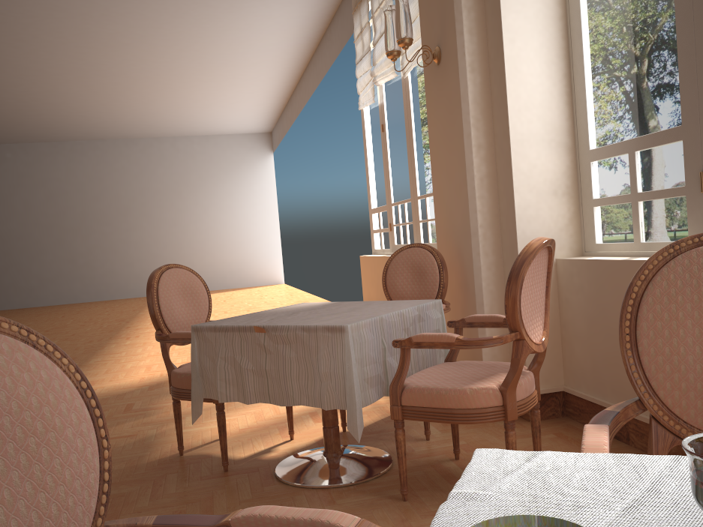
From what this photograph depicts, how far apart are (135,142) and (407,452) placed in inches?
608

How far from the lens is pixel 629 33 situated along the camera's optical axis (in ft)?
9.37

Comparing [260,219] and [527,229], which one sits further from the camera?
[260,219]

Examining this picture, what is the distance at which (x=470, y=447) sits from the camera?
2980 millimetres

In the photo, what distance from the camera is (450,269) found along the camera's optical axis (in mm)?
3774

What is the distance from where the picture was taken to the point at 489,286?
11.3ft

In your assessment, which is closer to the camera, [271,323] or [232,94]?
[271,323]

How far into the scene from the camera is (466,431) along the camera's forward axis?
3232 mm

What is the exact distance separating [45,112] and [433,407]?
13.0 m

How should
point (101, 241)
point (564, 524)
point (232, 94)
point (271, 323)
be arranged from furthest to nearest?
point (101, 241) → point (232, 94) → point (271, 323) → point (564, 524)

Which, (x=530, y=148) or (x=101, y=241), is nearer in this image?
(x=530, y=148)

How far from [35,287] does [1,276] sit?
0.80 meters

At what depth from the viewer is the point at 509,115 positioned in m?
3.25

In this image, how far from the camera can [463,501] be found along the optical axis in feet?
2.35

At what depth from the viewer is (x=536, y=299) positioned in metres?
2.42

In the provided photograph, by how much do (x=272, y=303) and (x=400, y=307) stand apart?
9127 millimetres

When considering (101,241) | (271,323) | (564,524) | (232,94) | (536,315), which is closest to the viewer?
(564,524)

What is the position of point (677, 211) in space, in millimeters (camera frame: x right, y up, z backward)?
(1306, 210, -2656)

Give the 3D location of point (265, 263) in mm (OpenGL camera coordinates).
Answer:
(-2269, -2, -17526)

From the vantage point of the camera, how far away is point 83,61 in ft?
33.1

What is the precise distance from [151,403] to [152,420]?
47 cm

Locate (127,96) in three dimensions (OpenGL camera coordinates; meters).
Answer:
(-4.16, 3.11, -12.44)

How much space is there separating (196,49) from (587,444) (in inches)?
391
